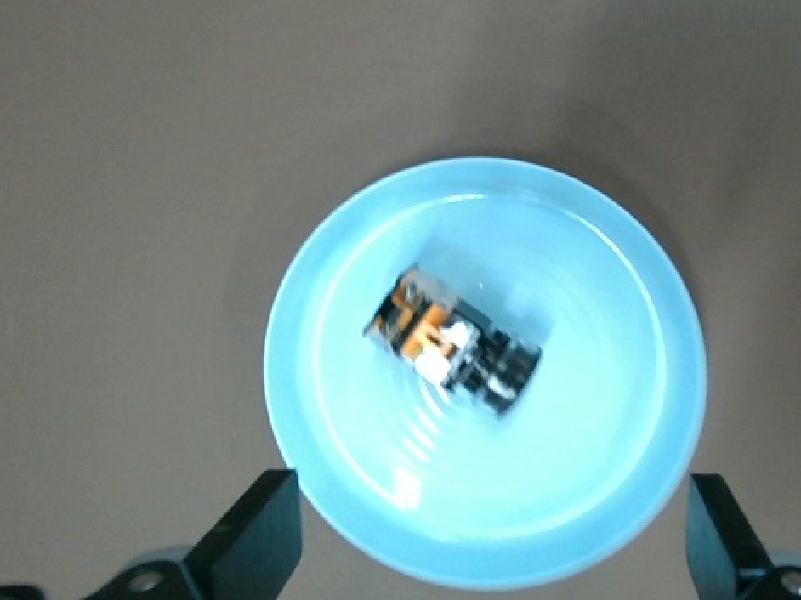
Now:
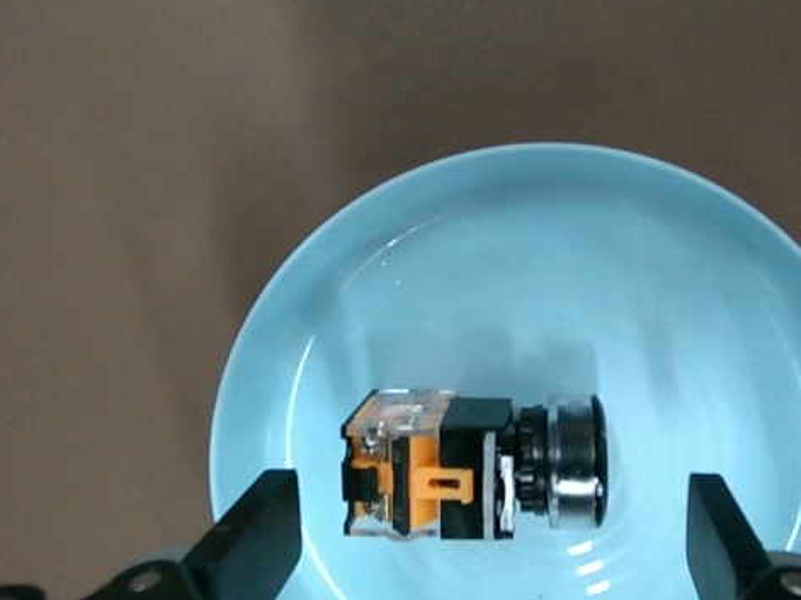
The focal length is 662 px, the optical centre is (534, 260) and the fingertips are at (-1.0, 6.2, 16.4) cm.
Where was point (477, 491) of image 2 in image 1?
[449, 356]
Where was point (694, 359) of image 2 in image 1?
[605, 363]
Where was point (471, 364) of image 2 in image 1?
[481, 287]
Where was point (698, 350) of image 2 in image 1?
[610, 359]
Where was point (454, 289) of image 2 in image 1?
[498, 239]
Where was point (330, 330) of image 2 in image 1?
[412, 218]
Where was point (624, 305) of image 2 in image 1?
[587, 309]
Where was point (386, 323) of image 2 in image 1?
[445, 234]
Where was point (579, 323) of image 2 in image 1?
[555, 303]
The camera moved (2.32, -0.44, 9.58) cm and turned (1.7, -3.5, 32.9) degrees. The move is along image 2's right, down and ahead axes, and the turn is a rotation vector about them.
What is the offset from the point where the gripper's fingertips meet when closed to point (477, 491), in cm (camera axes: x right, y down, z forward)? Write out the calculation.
In image 1: (449, 356)
Lens distortion: small
Corrected for the turn = (449, 356) rotated by (-1.7, 3.5, -32.9) degrees = (559, 394)
Disparity in y = 394 − 491 = -97 px
Pixels from centre = 394 − 260 = 134 px
Depth = (focal length × move down − pixels from centre × move ahead) ÷ disparity = (662 × (-0.44) − 134 × 9.58) ÷ (-97) = (-291.28 − 1283.72) ÷ (-97) = -1575 ÷ (-97) = 16.2 cm
Right of the camera = (x − centre x) × depth ÷ focal length = (477 − 534) × 16.2 ÷ 662 = -1.4 cm
Down from the camera = (y − centre y) × depth ÷ focal length = (491 − 260) × 16.2 ÷ 662 = 5.7 cm
Offset = (right, down, depth) − fingertips = (-1.4, 5.7, 16.2) − (-1.0, 6.2, 16.4) = (-0.4, -0.5, -0.2) cm
Between the fingers? yes
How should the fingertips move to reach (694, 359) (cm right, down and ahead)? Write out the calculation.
In image 1: (605, 363)
Lens distortion: small
Corrected for the turn = (605, 363) rotated by (-1.7, 3.5, -32.9) degrees = (695, 316)
Disparity in y = 316 − 359 = -43 px
Pixels from centre = 316 − 260 = 56 px
Depth = (focal length × move down − pixels from centre × move ahead) ÷ disparity = (662 × (-0.44) − 56 × 9.58) ÷ (-43) = (-291.28 − 536.48) ÷ (-43) = -827.76 ÷ (-43) = 19.3 cm
Right of the camera = (x − centre x) × depth ÷ focal length = (694 − 534) × 19.3 ÷ 662 = 4.7 cm
Down from the camera = (y − centre y) × depth ÷ focal length = (359 − 260) × 19.3 ÷ 662 = 2.9 cm
Offset = (right, down, depth) − fingertips = (4.7, 2.9, 19.3) − (-1.0, 6.2, 16.4) = (5.7, -3.3, 2.9) cm
Between the fingers? no
